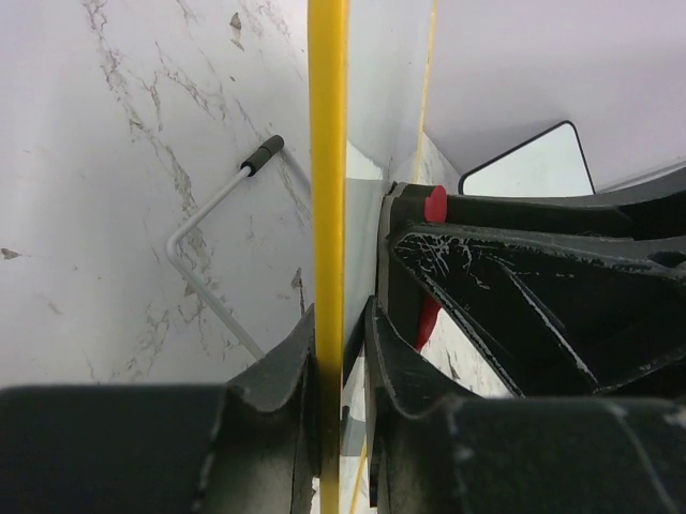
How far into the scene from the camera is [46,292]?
0.151 metres

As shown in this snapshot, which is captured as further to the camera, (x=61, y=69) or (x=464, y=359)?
(x=464, y=359)

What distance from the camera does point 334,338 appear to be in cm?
9.2

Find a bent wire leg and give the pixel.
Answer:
[196, 218]

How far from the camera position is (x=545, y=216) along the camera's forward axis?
0.158 m

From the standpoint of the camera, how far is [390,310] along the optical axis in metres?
0.160

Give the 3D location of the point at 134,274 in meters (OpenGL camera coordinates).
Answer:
(-0.093, -0.007, -0.182)

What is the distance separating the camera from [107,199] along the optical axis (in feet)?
0.597

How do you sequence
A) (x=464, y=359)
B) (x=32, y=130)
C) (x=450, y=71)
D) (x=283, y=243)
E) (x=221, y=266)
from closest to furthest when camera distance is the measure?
(x=32, y=130) → (x=221, y=266) → (x=283, y=243) → (x=464, y=359) → (x=450, y=71)

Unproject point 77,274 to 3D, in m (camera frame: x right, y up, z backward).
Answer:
(-0.105, -0.006, -0.162)

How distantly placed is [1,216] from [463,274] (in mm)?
162

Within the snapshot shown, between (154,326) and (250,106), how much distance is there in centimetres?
17.7

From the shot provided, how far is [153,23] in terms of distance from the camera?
0.788 ft

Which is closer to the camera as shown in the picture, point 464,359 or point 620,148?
point 464,359

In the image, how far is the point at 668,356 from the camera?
121 millimetres

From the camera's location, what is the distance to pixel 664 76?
60.4 centimetres

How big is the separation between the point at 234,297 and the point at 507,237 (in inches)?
5.81

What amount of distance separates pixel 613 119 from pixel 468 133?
242mm
